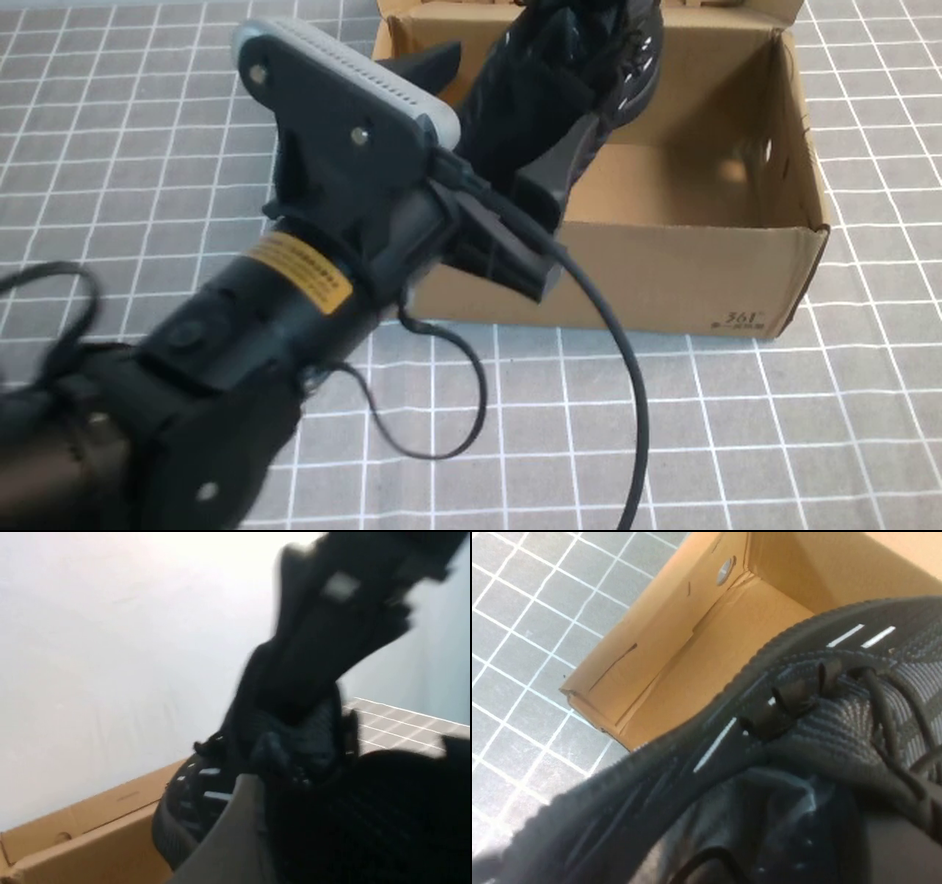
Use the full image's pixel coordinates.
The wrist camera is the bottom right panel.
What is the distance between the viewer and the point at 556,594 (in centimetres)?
44.1

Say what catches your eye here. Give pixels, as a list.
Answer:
- shoe [802,753]

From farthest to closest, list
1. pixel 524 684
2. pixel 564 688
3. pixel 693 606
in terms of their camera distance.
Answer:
1. pixel 524 684
2. pixel 693 606
3. pixel 564 688

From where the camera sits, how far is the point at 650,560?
0.443m

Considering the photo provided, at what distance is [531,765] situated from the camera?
1.325 feet

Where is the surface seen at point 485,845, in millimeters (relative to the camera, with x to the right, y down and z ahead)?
(-189, 117, 391)

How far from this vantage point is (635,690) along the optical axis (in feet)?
1.277

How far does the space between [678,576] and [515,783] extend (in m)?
0.237

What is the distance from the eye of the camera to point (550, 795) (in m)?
0.397

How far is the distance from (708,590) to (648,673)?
8.9 cm

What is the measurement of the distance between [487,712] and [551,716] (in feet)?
0.200

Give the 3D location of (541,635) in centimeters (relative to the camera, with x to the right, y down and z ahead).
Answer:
(-15.5, -7.5, 43.2)

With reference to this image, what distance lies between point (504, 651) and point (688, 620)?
0.184m

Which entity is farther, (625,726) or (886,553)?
(625,726)

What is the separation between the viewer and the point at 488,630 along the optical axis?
437mm

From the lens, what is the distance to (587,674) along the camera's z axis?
291mm

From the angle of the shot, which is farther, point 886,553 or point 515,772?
point 515,772

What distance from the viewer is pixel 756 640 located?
0.419m
